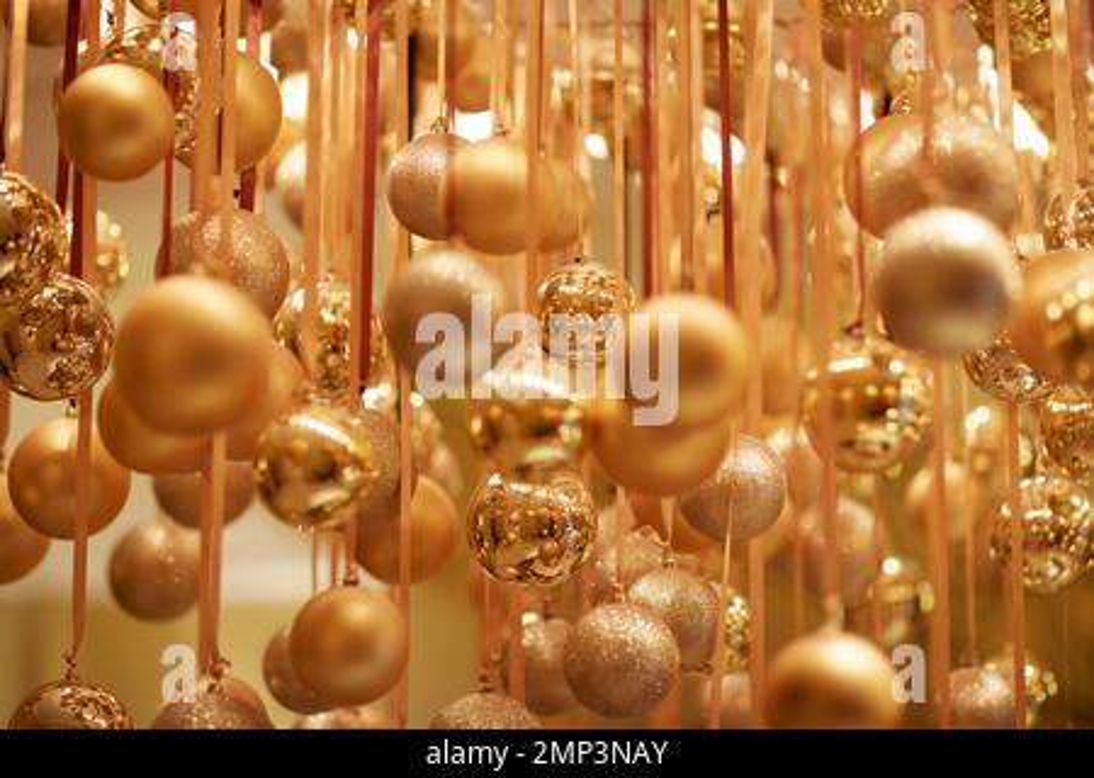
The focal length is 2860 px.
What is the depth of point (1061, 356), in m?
1.573
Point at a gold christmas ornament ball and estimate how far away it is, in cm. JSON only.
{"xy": [193, 356], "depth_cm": 147.6}
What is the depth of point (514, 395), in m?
1.560
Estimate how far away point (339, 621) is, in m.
1.646
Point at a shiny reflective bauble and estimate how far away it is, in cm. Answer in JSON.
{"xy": [946, 280], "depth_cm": 150.0}
